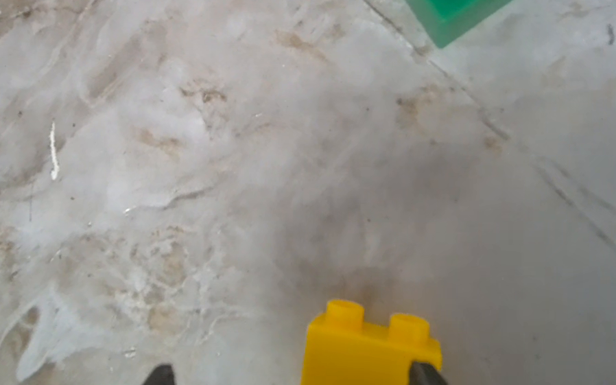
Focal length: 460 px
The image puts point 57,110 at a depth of 15.5cm.
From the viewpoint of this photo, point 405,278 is 12.7cm away.
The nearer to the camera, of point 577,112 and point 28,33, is point 577,112.
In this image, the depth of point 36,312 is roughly 15.3cm.
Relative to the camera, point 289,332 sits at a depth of 13.4cm.
